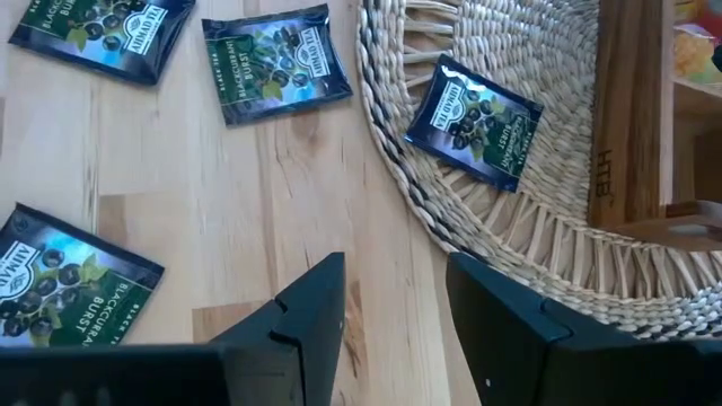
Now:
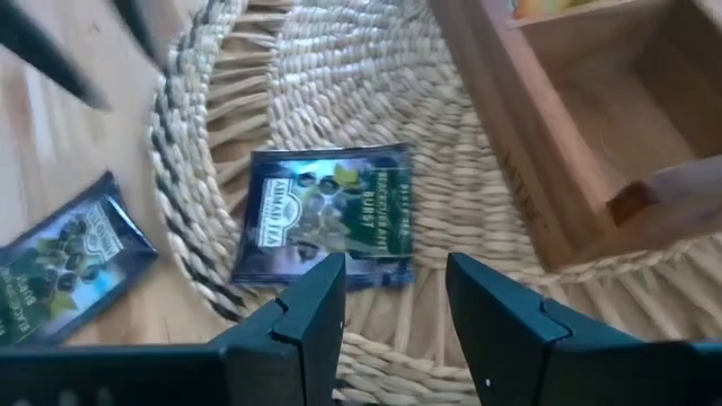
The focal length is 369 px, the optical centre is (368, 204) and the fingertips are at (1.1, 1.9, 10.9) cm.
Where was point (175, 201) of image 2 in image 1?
[372, 58]
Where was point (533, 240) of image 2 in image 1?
[589, 206]
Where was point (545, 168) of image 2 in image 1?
[635, 170]
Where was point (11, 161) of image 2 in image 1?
out of view
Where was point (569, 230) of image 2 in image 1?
[630, 209]
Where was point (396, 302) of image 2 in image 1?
[493, 200]
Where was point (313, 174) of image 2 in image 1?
[478, 93]
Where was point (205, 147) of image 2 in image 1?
[402, 27]
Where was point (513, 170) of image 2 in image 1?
[605, 162]
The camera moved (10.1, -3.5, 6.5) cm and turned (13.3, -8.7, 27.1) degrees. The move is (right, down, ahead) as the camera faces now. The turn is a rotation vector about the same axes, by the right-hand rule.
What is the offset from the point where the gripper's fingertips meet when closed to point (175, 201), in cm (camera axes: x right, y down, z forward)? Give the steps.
Same point in image 1: (372, 58)
Lens distortion: small
Corrected for the turn = (372, 58) rotated by (-13.3, 8.7, -27.1) degrees = (381, 148)
Disparity in x = 381 - 175 = 206 px
Pixels from centre = 381 - 368 = 13 px
Depth = (focal length * move right - pixels from centre * move ahead) / disparity = (369 * 10.1 - 13 * 6.5) / 206 = (3726.9 - 84.5) / 206 = 3642.4 / 206 = 17.7 cm
Right of the camera = (x - centre x) * depth / focal length = (175 - 368) * 17.7 / 369 = -9.3 cm
Down from the camera = (y - centre y) * depth / focal length = (201 - 204) * 17.7 / 369 = -0.1 cm
Offset = (right, down, depth) - fingertips = (-9.3, -0.1, 17.7) - (1.1, 1.9, 10.9) = (-10.4, -2.0, 6.8) cm
Would closing now pinch that exact spot? no
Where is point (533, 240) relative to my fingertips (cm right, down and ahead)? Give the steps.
Same point in image 1: (589, 206)
Lens distortion: small
Corrected for the turn = (589, 206) rotated by (-13.3, 8.7, -27.1) degrees = (664, 168)
Disparity in x = 664 - 533 = 131 px
Pixels from centre = 664 - 368 = 296 px
Depth = (focal length * move right - pixels from centre * move ahead) / disparity = (369 * 10.1 - 296 * 6.5) / 131 = (3726.9 - 1924) / 131 = 1802.9 / 131 = 13.8 cm
Right of the camera = (x - centre x) * depth / focal length = (533 - 368) * 13.8 / 369 = 6.2 cm
Down from the camera = (y - centre y) * depth / focal length = (240 - 204) * 13.8 / 369 = 1.3 cm
Offset = (right, down, depth) - fingertips = (6.2, 1.3, 13.8) - (1.1, 1.9, 10.9) = (5.1, -0.6, 2.9) cm
Would closing now pinch that exact spot? no
